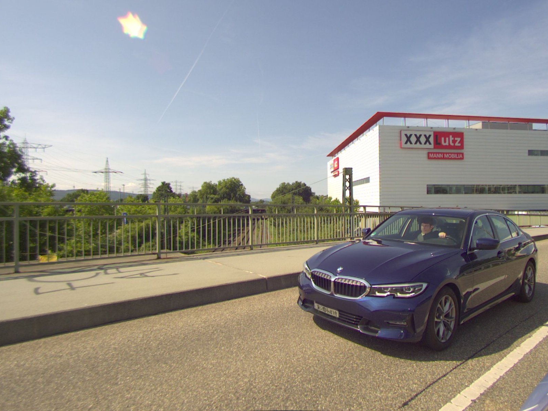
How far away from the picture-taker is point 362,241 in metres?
4.52

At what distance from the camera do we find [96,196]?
59088 millimetres

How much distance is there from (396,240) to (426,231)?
70 centimetres

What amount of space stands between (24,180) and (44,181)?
6.64 feet

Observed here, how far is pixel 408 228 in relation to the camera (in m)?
5.85

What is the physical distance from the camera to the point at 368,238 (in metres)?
4.88

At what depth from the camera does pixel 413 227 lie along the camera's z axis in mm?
5878

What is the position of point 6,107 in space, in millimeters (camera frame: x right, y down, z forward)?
(-24920, -8805, 32799)

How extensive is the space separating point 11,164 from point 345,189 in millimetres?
37711

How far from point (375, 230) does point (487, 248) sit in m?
1.65

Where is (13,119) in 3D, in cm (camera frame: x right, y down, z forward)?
(-2393, -762, 3232)

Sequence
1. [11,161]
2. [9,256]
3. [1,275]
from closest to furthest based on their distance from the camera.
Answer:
1. [1,275]
2. [9,256]
3. [11,161]

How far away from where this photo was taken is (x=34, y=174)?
126 feet

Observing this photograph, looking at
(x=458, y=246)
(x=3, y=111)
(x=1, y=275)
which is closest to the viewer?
(x=458, y=246)

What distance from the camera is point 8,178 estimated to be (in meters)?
34.3

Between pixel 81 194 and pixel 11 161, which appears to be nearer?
pixel 11 161

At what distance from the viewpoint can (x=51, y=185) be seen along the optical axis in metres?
45.4

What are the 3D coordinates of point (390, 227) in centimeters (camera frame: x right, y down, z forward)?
(184, 34, 528)

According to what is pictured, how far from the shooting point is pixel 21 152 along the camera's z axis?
3856 cm

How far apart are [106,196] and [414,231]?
218 feet

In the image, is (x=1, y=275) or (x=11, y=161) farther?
(x=11, y=161)

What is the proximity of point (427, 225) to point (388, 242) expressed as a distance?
3.33 feet

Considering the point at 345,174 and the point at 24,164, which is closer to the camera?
the point at 345,174
